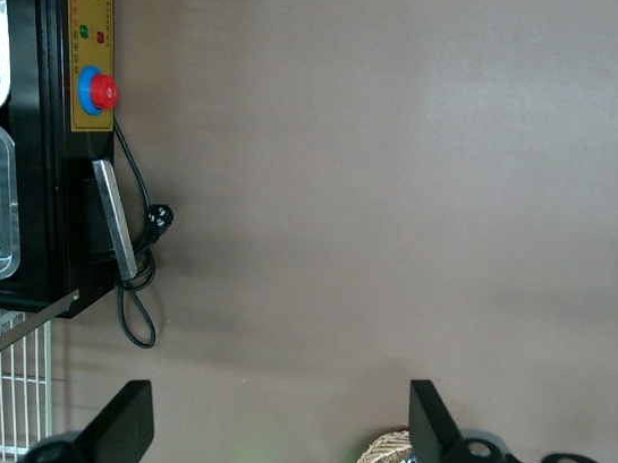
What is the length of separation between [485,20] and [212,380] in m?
0.628

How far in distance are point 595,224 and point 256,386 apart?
0.537 m

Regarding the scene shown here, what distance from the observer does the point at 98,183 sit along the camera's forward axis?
520 millimetres

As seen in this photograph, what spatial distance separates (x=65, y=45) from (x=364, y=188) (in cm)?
37.5

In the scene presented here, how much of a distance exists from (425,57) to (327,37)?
0.414 ft

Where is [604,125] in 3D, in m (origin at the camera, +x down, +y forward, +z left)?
(-0.137, 0.545, -0.380)

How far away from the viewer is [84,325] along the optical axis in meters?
0.677

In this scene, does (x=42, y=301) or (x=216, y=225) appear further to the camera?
(x=216, y=225)

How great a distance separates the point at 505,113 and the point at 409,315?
30.2 centimetres

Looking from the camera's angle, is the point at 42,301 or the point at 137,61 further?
the point at 137,61

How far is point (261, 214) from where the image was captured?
0.609 metres

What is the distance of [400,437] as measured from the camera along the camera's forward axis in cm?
68.5

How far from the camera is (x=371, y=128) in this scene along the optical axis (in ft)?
1.867

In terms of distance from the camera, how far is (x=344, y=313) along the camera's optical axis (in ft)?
2.085

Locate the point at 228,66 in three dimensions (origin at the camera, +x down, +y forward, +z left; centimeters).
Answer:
(-21.2, 56.5, 10.3)

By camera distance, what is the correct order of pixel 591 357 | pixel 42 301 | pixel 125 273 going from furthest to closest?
1. pixel 591 357
2. pixel 125 273
3. pixel 42 301

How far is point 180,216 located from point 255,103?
0.619ft

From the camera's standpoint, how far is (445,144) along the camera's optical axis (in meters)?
0.566

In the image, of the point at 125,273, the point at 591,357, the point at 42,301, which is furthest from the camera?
the point at 591,357

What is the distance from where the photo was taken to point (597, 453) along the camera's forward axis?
686 millimetres

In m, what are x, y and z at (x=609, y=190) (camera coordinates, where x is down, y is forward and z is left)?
(-0.054, 0.564, -0.399)

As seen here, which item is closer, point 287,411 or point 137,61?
point 137,61

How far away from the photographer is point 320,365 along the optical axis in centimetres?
65.8
